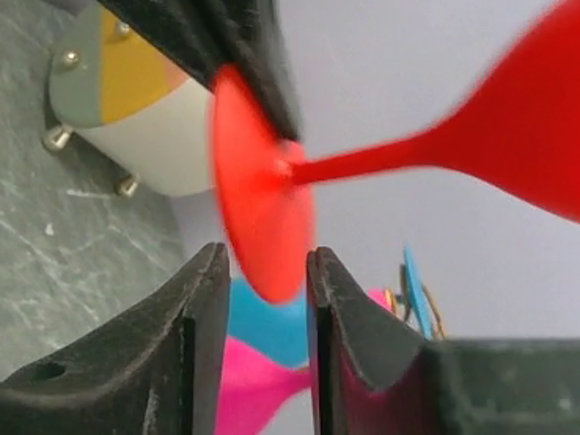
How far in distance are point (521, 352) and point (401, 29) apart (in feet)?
2.67

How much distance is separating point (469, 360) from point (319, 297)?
0.07 metres

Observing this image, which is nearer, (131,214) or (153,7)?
(153,7)

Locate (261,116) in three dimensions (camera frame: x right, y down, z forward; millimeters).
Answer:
(-8, -30, 182)

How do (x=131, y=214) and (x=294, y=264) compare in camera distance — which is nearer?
(x=294, y=264)

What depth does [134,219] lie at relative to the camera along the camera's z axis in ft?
2.63

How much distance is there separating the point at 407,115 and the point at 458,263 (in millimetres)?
198

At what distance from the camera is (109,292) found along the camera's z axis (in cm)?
69.5

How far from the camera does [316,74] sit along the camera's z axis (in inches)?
32.85

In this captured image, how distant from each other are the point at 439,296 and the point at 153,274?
36.2 cm

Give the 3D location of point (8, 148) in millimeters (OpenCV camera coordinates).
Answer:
(-289, -71, 630)

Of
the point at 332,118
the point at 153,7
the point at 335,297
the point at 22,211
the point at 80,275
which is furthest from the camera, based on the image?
the point at 332,118

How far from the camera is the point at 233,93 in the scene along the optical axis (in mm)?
171

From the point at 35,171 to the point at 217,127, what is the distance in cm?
55.5

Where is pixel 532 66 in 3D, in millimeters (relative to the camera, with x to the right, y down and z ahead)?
(58, -36, 145)

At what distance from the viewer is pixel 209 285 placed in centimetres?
12.2

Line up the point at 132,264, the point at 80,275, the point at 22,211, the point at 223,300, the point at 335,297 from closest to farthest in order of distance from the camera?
1. the point at 335,297
2. the point at 223,300
3. the point at 22,211
4. the point at 80,275
5. the point at 132,264

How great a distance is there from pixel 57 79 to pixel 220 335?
0.64 meters

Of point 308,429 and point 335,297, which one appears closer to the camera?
point 335,297

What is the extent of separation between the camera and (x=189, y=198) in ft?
2.94

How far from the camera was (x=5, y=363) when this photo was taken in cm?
52.8

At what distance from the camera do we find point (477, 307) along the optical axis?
2.510 ft

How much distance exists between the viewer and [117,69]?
65.7 centimetres
